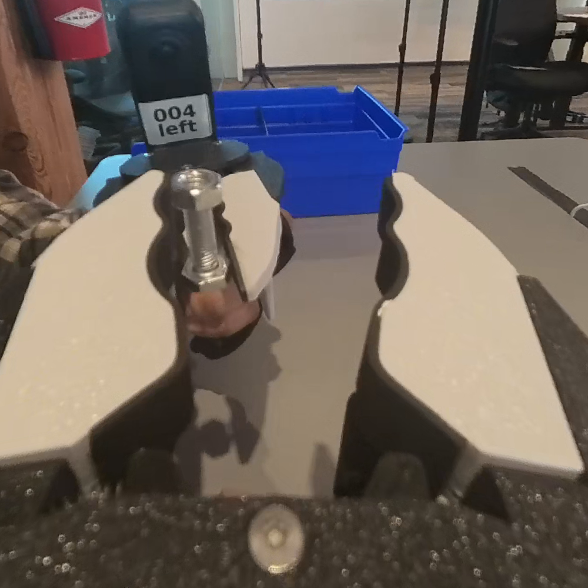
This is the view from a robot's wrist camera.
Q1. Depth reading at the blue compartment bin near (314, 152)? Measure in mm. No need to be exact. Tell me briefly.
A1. About 469 millimetres from the camera.

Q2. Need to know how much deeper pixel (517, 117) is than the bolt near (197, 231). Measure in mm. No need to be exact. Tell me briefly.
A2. By about 2530 millimetres.

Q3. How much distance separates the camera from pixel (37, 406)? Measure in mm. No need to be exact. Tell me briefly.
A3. Approximately 69 millimetres.

